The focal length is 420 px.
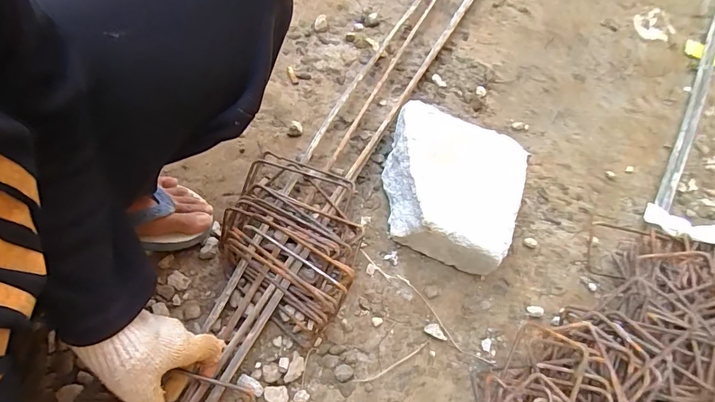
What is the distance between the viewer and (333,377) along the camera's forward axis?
0.499 metres

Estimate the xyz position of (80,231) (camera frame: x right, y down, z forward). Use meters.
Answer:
(-0.222, 0.025, 0.323)

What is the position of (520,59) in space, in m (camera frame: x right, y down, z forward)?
(0.317, -0.279, 0.856)

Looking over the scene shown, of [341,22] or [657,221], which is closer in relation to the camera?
[657,221]

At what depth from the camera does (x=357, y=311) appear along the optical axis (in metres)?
0.536

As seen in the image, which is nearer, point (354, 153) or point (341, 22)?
point (354, 153)

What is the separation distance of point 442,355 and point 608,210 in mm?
386

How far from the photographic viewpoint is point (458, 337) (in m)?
0.546

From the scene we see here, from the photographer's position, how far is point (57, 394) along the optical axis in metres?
0.427

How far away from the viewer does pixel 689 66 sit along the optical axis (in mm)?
900

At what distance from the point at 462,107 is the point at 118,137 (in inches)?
22.96

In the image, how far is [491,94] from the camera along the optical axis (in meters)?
0.791

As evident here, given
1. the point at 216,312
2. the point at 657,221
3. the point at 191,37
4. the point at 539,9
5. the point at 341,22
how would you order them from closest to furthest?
the point at 191,37, the point at 216,312, the point at 657,221, the point at 341,22, the point at 539,9

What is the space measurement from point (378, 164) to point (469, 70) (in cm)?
29.9

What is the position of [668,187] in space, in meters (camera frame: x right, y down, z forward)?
(0.494, -0.022, 0.717)

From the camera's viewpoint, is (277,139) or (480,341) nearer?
(480,341)

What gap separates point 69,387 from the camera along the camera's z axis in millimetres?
433

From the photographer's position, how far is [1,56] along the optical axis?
202mm

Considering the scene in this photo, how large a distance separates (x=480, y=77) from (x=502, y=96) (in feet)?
0.177

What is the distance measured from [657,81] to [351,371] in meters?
0.827

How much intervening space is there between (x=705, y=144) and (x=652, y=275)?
43.9 cm

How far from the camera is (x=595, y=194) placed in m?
0.719

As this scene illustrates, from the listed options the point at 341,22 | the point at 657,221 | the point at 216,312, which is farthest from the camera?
the point at 341,22
